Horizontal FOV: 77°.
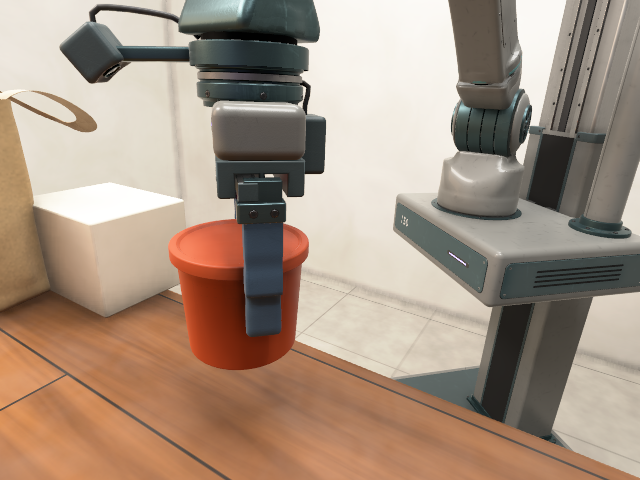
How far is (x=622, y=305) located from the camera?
1.606m

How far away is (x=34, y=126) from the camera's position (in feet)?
6.346

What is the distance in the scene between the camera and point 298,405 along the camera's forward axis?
0.330m

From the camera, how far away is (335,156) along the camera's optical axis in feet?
6.838

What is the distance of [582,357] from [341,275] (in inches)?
46.57

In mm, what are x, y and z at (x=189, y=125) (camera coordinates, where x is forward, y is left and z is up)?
(2562, 831, 729)

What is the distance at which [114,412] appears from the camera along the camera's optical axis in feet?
1.035

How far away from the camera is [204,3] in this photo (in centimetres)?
21.4

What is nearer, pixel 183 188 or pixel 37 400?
pixel 37 400

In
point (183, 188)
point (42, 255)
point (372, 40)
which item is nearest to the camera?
point (42, 255)

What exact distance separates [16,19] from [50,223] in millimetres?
1958

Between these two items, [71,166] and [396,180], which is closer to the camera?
[396,180]

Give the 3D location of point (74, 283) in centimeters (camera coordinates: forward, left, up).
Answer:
(45.2, 27.6, -4.9)

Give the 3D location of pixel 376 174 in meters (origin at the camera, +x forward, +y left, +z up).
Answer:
(1.994, -0.280, 0.325)

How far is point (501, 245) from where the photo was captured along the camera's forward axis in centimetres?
58.8

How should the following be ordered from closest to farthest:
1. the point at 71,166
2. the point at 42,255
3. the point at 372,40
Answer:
1. the point at 42,255
2. the point at 372,40
3. the point at 71,166

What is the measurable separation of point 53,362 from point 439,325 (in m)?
1.760

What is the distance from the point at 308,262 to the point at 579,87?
178.0 cm

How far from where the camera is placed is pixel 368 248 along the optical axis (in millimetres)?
2137

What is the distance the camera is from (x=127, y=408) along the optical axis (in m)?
0.320

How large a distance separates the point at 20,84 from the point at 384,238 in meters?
1.862

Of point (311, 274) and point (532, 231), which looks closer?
point (532, 231)

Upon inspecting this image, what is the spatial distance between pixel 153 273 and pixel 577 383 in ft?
5.527
